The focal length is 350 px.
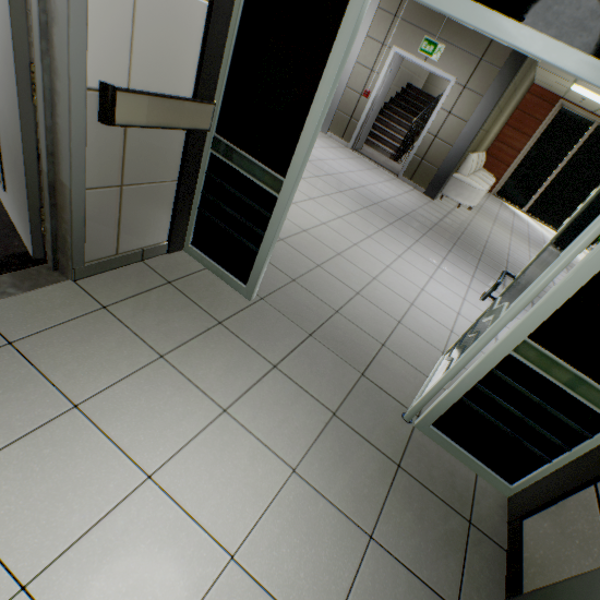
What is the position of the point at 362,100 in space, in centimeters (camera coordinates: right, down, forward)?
(147, -460, 833)

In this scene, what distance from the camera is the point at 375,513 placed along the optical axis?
5.88 feet

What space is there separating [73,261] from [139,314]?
0.48 meters

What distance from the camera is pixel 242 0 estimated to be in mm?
2025

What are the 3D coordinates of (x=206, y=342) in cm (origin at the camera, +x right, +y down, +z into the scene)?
(-60, 28, 228)

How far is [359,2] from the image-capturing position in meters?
1.73

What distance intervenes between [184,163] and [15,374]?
1.58 m

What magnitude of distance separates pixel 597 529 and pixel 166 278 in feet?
9.40

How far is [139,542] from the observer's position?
1349 millimetres

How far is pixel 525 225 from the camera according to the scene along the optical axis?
1071cm

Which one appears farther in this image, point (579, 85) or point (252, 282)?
point (579, 85)

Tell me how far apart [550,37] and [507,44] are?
0.15 metres

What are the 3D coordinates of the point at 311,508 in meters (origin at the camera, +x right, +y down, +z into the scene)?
(0.06, 1.05, 1.69)

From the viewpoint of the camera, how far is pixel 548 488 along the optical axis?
1935mm

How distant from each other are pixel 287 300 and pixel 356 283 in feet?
3.31

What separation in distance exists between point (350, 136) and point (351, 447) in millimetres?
8313

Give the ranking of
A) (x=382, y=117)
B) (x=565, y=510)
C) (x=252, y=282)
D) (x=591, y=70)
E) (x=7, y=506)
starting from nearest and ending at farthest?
(x=7, y=506) → (x=591, y=70) → (x=565, y=510) → (x=252, y=282) → (x=382, y=117)

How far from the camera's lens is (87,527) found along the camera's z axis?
4.37 ft

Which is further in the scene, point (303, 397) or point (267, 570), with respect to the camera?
point (303, 397)

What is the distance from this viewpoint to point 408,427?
7.76 ft

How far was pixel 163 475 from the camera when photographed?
1.57 meters

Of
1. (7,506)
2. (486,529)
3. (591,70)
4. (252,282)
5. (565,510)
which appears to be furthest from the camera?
(252,282)
